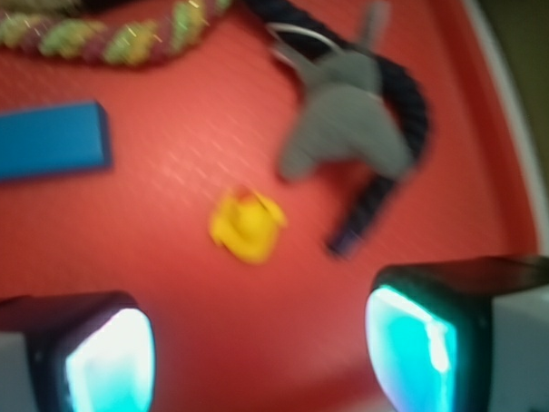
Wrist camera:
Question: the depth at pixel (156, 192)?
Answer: 148 mm

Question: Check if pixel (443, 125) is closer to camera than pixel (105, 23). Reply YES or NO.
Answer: NO

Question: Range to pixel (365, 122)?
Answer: 129 mm

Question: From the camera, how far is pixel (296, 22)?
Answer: 152 mm

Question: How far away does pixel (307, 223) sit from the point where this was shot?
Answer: 164 mm

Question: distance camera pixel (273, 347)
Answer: 156 mm

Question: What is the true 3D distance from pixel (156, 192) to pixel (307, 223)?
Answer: 80 mm

